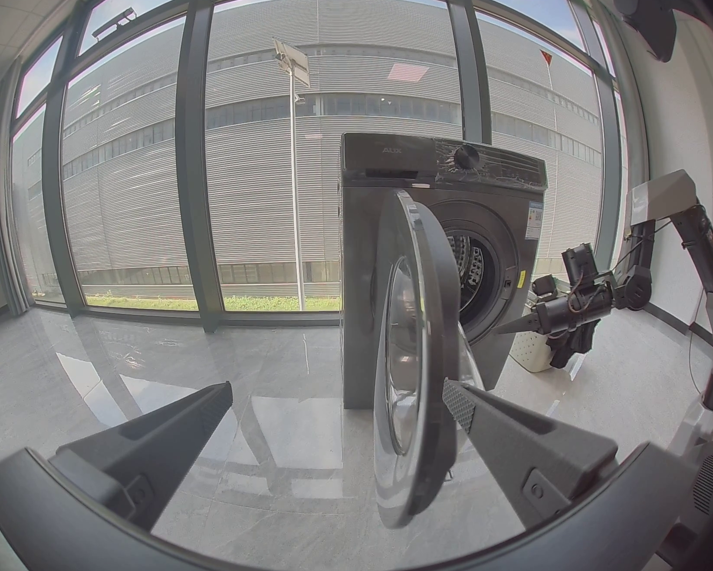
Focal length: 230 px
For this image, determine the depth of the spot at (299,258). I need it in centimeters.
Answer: 115.3 centimeters
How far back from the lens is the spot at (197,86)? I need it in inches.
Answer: 27.7 inches
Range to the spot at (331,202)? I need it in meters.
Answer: 1.069 meters
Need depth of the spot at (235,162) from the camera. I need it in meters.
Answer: 0.939 meters
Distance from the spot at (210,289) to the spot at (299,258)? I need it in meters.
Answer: 0.523 meters
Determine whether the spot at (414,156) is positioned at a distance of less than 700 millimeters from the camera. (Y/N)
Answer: Y
